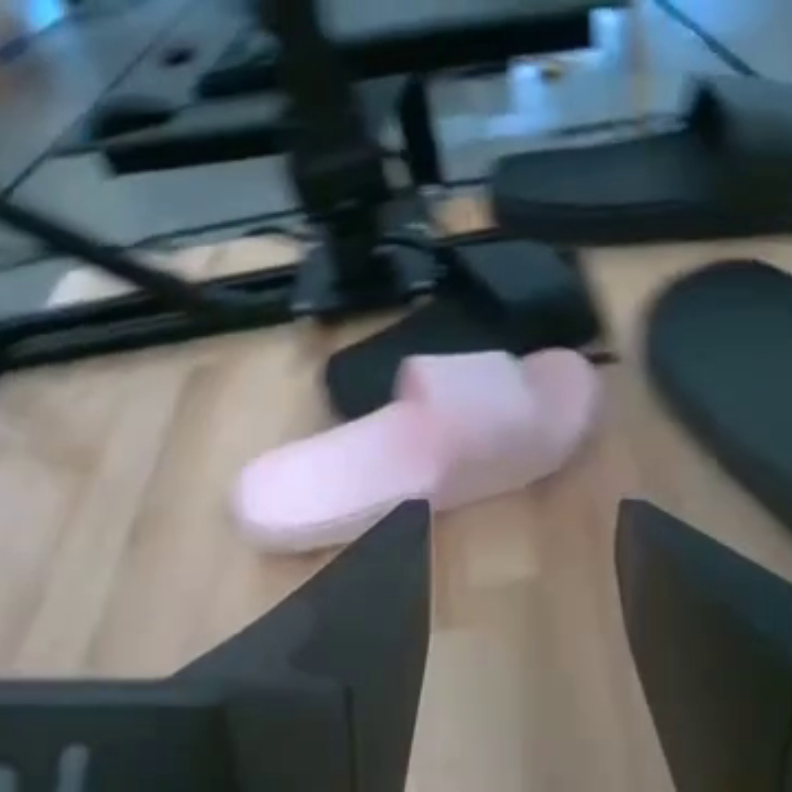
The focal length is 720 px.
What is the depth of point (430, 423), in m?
0.443
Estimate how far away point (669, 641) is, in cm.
8.5
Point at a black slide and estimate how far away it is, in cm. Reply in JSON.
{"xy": [775, 163], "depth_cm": 34.4}
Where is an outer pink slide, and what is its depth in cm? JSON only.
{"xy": [487, 419], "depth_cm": 44.0}
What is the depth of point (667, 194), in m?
0.363
